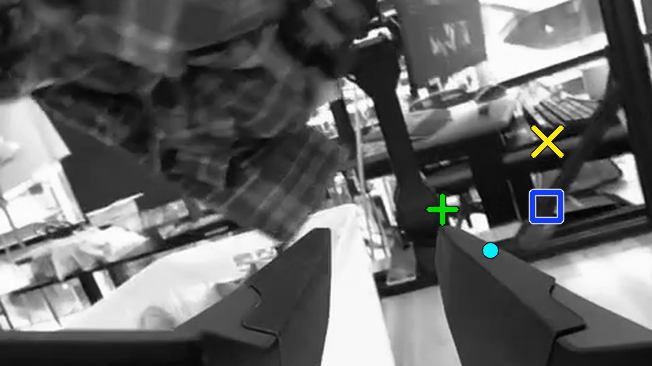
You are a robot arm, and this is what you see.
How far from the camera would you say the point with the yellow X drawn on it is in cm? 111.2 cm
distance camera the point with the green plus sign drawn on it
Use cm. 71.8 cm
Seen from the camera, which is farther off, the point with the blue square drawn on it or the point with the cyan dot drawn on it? the point with the blue square drawn on it
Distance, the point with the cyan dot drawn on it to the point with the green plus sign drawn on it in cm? 65.0 cm
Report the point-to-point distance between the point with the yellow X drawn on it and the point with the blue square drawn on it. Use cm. 39.0 cm
